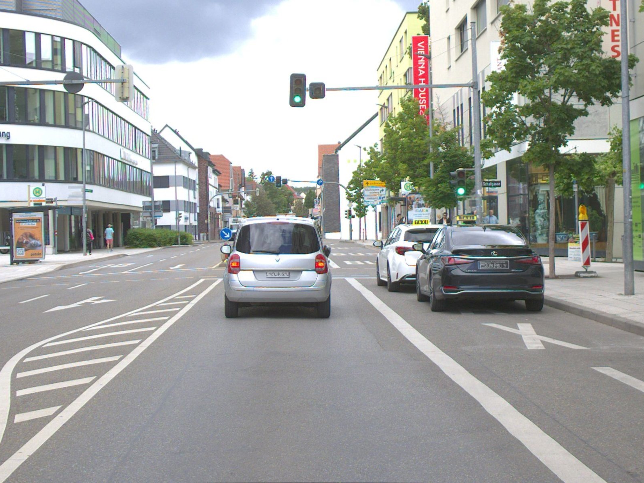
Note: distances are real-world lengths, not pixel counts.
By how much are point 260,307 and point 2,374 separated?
8.01 m

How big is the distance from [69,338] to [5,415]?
7288 mm

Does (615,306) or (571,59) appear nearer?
(615,306)

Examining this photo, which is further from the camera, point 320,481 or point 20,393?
point 20,393

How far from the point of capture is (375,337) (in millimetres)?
17579

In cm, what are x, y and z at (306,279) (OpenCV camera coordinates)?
(-24, 56, 2037)

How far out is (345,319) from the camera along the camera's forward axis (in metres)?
21.0

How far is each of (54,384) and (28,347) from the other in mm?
4249

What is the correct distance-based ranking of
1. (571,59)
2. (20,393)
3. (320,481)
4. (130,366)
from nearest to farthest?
(320,481), (20,393), (130,366), (571,59)

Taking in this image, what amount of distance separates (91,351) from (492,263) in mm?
8429

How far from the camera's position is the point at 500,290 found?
21995 millimetres

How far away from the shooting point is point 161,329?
60.5 feet

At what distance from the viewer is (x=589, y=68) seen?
1181 inches

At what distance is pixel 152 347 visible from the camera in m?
15.8

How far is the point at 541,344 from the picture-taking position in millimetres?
16768

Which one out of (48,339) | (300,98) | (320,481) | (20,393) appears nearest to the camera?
(320,481)

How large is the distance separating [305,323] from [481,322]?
8.91 ft

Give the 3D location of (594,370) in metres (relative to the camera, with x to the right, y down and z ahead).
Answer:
(2.77, 1.30, 14.02)

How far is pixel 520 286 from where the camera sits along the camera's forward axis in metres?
21.8

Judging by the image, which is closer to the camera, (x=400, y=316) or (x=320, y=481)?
(x=320, y=481)

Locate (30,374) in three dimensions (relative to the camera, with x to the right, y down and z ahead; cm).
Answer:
(-280, 127, 1320)

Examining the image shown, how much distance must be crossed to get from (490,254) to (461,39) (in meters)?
52.1

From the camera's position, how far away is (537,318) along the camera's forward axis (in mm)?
21318
